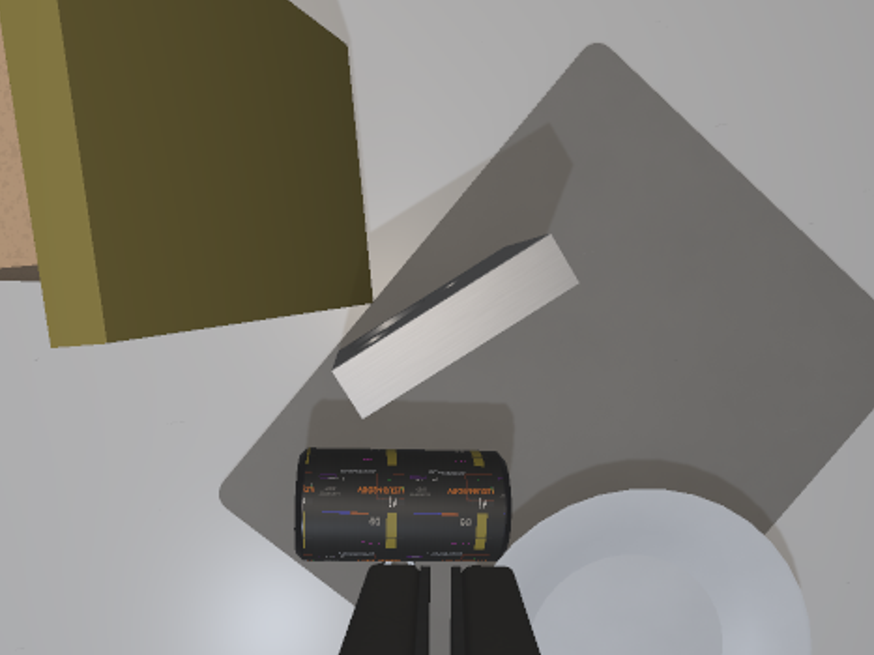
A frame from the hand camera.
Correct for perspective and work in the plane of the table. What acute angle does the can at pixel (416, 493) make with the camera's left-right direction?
2°.
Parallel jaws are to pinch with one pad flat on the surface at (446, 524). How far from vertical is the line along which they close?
3°.
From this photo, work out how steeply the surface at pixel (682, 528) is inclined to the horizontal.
25°.
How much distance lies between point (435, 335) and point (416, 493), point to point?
0.102 m.
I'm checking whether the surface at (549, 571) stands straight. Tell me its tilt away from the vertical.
70°.
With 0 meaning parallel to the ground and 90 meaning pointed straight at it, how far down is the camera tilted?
83°.
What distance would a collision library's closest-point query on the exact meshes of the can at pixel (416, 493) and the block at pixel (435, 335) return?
0.032 m.
